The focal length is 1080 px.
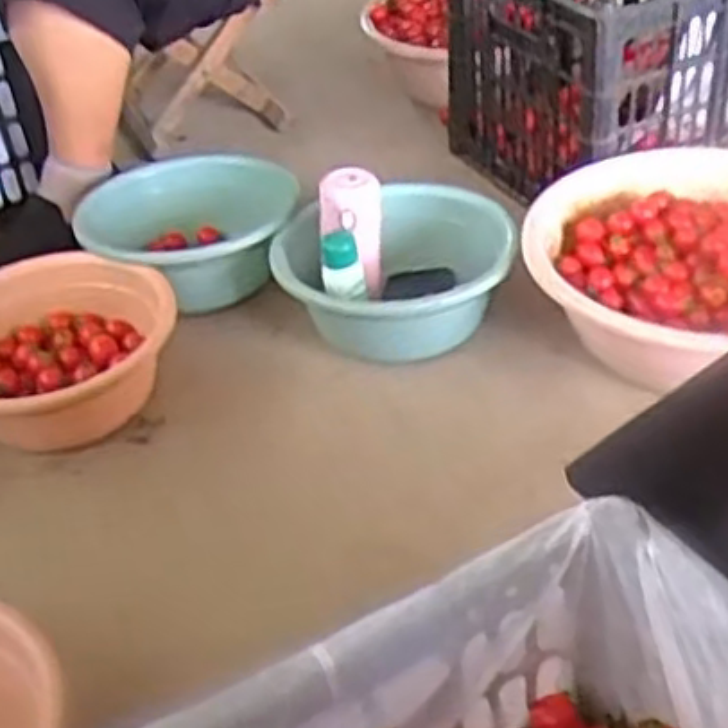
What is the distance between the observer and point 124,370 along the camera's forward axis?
1034 mm

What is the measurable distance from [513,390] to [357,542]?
22.0 cm

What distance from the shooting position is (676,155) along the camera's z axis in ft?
4.025

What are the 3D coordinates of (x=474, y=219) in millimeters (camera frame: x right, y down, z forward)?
(122, -159, 1193)

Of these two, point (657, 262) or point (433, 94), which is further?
point (433, 94)

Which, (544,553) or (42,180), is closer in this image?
(544,553)

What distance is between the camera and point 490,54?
1403mm

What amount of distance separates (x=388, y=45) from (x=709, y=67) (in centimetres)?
49.7

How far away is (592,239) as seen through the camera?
115.1cm

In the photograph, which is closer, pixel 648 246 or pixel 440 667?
pixel 440 667

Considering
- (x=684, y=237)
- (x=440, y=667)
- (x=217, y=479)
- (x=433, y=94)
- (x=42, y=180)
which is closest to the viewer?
(x=440, y=667)

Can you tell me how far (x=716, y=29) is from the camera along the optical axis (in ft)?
3.997

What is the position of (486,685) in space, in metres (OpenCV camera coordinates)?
(0.066, 0.174, 0.582)

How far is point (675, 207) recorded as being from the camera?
3.795ft

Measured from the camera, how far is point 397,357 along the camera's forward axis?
1.105 m

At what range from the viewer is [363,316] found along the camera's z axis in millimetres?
1070

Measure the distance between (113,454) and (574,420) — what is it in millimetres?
455

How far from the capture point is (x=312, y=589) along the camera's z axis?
3.301ft

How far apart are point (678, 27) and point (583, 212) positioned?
0.746 feet

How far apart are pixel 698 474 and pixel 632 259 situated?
0.587 metres

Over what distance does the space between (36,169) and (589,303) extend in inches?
28.78

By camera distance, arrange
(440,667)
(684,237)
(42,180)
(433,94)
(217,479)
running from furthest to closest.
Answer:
(433,94) > (42,180) > (684,237) > (217,479) > (440,667)

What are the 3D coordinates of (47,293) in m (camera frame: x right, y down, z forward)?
(-0.345, -0.077, 1.164)
